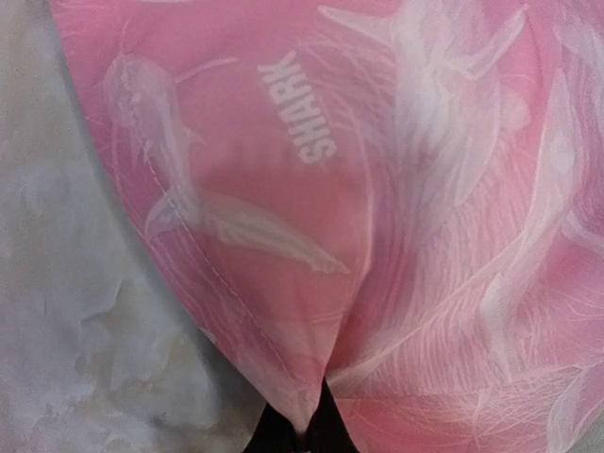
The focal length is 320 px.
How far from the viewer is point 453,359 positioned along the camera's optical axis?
8.2 centimetres

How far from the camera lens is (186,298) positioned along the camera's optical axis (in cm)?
8.8

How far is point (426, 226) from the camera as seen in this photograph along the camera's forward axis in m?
0.082

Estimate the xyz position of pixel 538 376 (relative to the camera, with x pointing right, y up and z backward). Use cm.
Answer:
(8.5, -5.5, -8.3)

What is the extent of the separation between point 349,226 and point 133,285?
6.9 cm

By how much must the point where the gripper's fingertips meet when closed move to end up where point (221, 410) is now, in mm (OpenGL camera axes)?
(-27, -12, -3)

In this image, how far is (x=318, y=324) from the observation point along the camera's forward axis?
0.258ft

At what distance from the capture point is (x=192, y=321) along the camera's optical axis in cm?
9.3

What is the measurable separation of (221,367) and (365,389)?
46 mm

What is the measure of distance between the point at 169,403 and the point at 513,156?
0.140m

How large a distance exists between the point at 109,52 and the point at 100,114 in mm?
20

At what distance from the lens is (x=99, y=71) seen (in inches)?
3.02

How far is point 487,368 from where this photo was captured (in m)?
0.084

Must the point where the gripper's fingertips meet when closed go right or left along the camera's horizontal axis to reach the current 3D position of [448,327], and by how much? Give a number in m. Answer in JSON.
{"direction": "right", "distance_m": 0.042}

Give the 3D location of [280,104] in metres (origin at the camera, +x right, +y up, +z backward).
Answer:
(-0.005, 0.031, -0.081)

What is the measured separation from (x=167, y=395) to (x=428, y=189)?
0.353 feet

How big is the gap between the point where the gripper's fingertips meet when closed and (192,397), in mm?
38

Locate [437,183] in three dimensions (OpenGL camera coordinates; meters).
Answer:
(0.037, 0.010, -0.081)

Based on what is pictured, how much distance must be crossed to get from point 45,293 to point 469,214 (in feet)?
0.470

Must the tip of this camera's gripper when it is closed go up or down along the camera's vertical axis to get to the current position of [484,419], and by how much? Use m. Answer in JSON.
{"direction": "down", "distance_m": 0.017}

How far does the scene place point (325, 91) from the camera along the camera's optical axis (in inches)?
3.16

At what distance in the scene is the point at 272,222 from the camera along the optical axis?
0.081m
